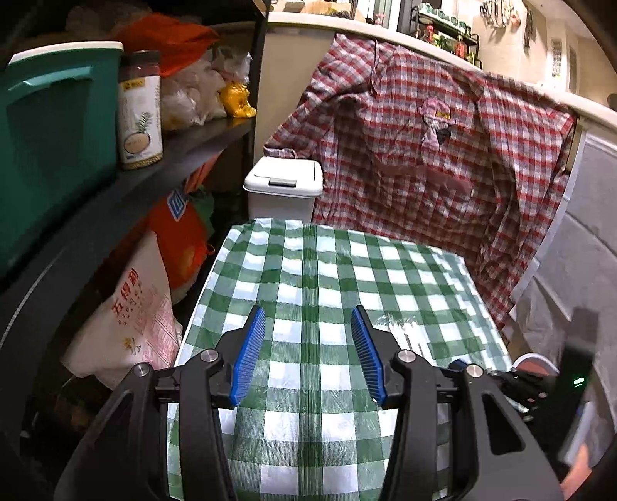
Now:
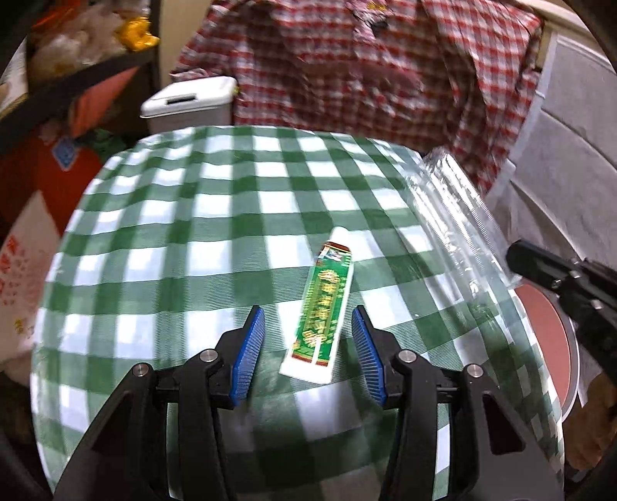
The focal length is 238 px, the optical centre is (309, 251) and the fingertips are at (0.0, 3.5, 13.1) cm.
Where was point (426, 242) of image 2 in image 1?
[457, 334]
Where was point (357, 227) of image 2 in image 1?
[417, 323]
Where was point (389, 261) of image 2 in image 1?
[433, 345]
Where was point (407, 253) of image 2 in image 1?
[443, 341]
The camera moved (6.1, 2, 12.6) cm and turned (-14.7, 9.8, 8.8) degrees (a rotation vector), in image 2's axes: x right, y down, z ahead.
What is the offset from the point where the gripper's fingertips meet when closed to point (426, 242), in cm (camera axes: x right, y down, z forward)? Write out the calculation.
Same point in image 1: (457, 334)
Lens distortion: too large to triangulate
Depth ≈ 20.7 cm
Right of the camera ≈ 11.2 cm
Down from the camera ≈ -0.8 cm
From the fingertips = (right, down, depth) - fingertips = (11.2, -0.8, 20.7) - (0.0, 3.5, 13.1) = (11.2, -4.3, 7.6) cm
Between the fingers? no
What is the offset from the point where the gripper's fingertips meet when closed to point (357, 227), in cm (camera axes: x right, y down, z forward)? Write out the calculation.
Same point in image 1: (417, 323)
Lens distortion: too large to triangulate
Depth ≈ 20.6 cm
Right of the camera = (x - centre x) × depth / focal length = (357 - 309) × 20.6 / 238 = 4.2 cm
Down from the camera = (y - centre y) × depth / focal length = (227 - 251) × 20.6 / 238 = -2.1 cm
From the fingertips = (right, down, depth) - fingertips = (4.2, -2.1, 20.6) - (0.0, 3.5, 13.1) = (4.2, -5.6, 7.5) cm
Between the fingers? no
